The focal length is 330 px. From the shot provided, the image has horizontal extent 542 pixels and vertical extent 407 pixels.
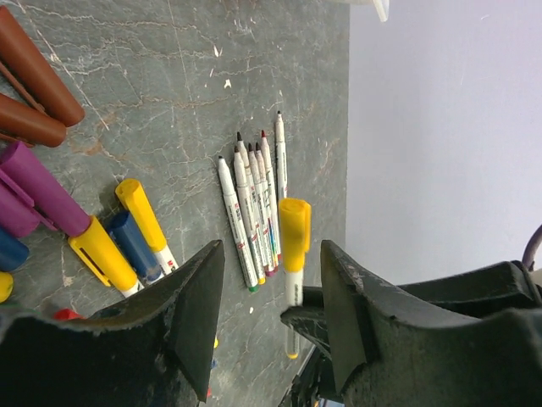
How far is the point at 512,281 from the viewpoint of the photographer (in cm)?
16.2

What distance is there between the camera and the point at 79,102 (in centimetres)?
14.3

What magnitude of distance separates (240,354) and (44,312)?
0.651 feet

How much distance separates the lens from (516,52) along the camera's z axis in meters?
0.608

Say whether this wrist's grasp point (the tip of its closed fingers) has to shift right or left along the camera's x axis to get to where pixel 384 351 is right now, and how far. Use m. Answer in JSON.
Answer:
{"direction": "right", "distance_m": 0.023}

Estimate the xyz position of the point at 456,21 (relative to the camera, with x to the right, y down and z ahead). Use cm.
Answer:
(35.2, -35.4, 63.8)

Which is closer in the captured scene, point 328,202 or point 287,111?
point 287,111

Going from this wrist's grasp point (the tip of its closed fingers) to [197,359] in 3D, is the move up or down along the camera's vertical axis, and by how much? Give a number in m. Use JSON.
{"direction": "down", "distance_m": 0.026}

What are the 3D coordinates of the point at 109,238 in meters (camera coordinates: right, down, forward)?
(-0.077, 0.016, 0.151)

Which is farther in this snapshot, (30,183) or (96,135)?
(96,135)

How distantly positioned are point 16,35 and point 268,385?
1.203 feet

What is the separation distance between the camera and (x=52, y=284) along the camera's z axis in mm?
136

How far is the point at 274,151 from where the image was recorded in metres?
0.347

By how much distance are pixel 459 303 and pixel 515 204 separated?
609mm

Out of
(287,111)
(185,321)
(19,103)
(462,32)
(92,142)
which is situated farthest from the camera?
(462,32)

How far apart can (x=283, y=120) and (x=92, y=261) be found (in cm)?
26.1

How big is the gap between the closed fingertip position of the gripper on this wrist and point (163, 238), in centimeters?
6.9

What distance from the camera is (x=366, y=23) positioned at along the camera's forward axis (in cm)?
70.2

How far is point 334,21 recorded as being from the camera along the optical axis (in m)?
0.567

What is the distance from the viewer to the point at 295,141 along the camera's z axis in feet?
1.325

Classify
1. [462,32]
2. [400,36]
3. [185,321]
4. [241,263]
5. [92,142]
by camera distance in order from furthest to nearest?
1. [400,36]
2. [462,32]
3. [241,263]
4. [92,142]
5. [185,321]

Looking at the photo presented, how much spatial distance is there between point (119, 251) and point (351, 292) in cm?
12.3

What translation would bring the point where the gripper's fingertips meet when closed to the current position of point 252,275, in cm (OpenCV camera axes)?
(-1.9, 4.5, 14.6)

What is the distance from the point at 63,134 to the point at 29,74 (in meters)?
0.023

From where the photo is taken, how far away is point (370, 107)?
721 millimetres

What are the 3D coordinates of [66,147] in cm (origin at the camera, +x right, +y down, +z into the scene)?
(-8.9, -2.4, 13.9)

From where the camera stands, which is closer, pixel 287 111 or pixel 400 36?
pixel 287 111
